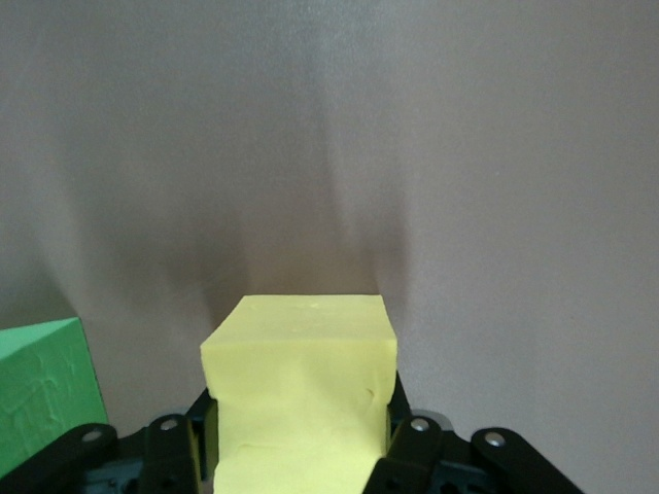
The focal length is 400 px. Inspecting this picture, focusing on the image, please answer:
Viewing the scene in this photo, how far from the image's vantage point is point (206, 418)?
12.2cm

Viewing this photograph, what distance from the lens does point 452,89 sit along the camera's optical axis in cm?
16.7

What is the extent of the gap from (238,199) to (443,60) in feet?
0.341

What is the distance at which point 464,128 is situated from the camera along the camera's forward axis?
0.170 m

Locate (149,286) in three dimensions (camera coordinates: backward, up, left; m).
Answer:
(-0.176, -0.016, 0.081)

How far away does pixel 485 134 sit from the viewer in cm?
17.0

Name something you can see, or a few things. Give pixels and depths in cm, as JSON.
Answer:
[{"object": "green cube", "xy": [41, 395], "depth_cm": 14.7}, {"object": "yellow cube", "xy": [301, 395], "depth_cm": 12.4}]

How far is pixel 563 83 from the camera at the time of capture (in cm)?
16.8

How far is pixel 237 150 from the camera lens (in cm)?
16.8

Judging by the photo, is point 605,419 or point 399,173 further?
point 605,419

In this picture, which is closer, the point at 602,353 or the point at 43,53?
the point at 43,53

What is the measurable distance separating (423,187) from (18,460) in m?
0.179

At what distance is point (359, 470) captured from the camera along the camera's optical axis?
5.03 inches

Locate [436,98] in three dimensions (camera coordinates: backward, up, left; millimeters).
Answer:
(-167, 65, -44)

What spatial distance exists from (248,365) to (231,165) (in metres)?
0.087

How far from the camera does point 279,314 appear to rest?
0.487 ft

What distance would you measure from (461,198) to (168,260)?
0.131 metres

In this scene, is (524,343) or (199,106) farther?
(524,343)
